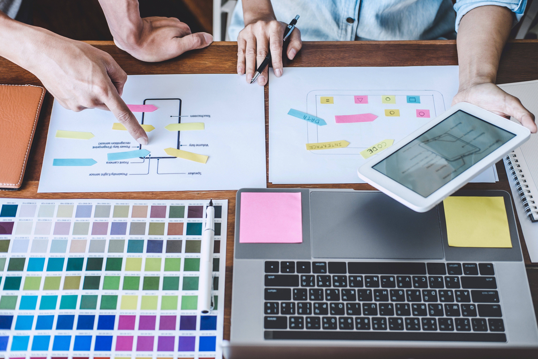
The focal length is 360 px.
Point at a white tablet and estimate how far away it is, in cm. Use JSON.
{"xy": [443, 155], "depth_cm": 39.4}
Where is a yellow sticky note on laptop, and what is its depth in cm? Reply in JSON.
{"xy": [476, 222], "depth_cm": 42.2}
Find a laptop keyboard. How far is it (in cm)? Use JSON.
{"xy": [381, 302], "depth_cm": 38.3}
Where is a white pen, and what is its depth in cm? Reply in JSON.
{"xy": [206, 262], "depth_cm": 40.2}
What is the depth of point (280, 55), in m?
0.534
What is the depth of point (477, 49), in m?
0.515
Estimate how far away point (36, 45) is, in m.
0.459
